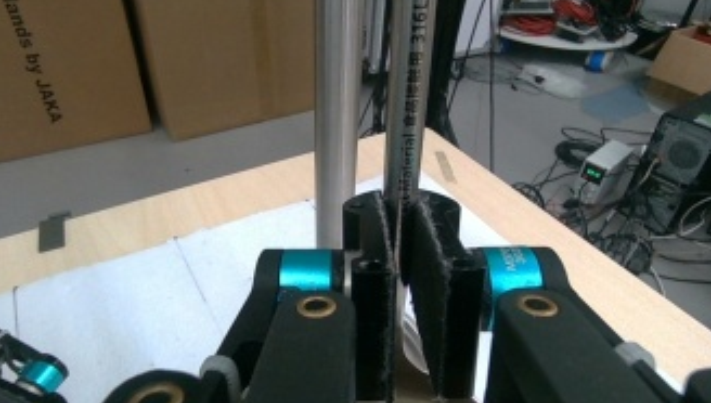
Query: Find the distance between the surface at <46, 85> and the camera. No need to be exact. Reply in plain English.
Result: The estimated depth of the surface at <46, 85> from the camera is 5 ft.
Query: Which of the surface at <473, 40> and the surface at <196, 33> is at the greater distance from the camera? Reply in plain English.
Result: Of the surface at <473, 40> and the surface at <196, 33>, the one farther from the camera is the surface at <473, 40>.
Query: From where this photo was taken, how far away is the surface at <503, 76>? No need to be exact. Reply in plain English.
Result: The surface at <503, 76> is at a depth of 8 ft.
Query: Can you tell how far the surface at <670, 76> is from the camera? No need to be exact. Reply in plain English.
Result: The depth of the surface at <670, 76> is 7 ft.
Query: What is the direct line distance between the surface at <473, 40> and the surface at <187, 263>? No need to be exact. Reply in plain English.
Result: The surface at <473, 40> and the surface at <187, 263> are 7 ft apart.
Query: How far apart are the surface at <503, 76> and the surface at <150, 29> in real space, point to point? No need to be exact. Reply in plain English.
Result: Going straight from the surface at <503, 76> to the surface at <150, 29> covers 6 ft.
